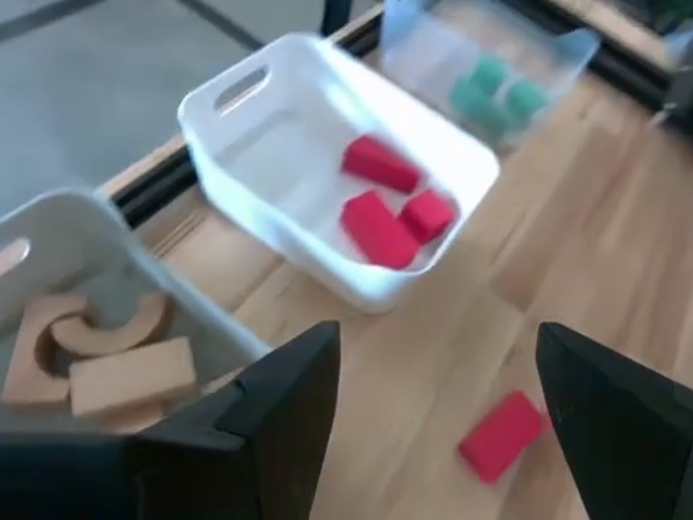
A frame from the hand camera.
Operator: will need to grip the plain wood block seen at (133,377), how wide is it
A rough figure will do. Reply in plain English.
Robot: Side to side, the width of the plain wood block seen at (133,377) is about 0.03 m.
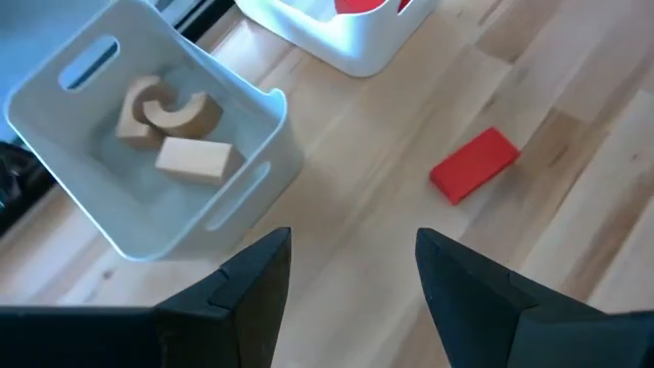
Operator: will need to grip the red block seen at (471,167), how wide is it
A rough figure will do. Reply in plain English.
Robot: Side to side, the width of the red block seen at (471,167) is about 0.03 m.
